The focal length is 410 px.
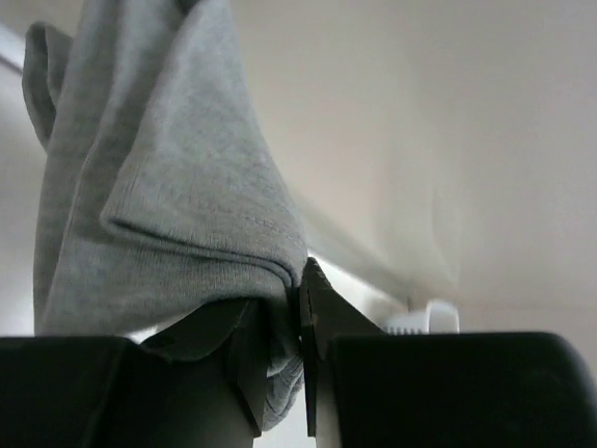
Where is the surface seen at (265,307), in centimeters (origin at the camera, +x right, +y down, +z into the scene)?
(-0.9, 2.2, 11.0)

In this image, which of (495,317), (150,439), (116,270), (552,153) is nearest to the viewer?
(150,439)

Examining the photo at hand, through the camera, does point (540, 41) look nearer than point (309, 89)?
Yes

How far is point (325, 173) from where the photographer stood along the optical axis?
41.1cm

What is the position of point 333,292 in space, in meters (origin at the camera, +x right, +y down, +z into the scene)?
(0.009, 0.018, 0.105)

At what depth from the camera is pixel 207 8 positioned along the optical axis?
156 millimetres

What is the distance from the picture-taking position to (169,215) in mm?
112

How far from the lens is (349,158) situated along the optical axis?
37.7cm

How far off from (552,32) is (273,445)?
47.7cm

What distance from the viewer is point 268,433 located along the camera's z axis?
0.47 metres

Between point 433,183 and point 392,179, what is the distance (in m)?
0.04

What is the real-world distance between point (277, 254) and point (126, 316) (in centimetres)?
4.5

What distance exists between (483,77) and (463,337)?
0.875 ft

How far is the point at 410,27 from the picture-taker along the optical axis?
22.9 centimetres

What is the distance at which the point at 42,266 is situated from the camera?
132mm

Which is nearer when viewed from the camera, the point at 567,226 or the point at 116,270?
the point at 116,270

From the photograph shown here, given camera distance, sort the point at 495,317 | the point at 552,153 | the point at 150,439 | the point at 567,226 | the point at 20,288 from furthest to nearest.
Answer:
the point at 495,317
the point at 567,226
the point at 552,153
the point at 20,288
the point at 150,439

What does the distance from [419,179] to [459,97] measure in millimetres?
123

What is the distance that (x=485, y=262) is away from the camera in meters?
0.59

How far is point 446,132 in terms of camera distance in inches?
12.43

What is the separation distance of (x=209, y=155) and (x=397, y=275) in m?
0.68

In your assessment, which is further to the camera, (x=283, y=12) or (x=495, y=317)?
(x=495, y=317)

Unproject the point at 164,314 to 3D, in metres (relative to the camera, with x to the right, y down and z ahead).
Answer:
(-0.035, 0.024, 0.105)
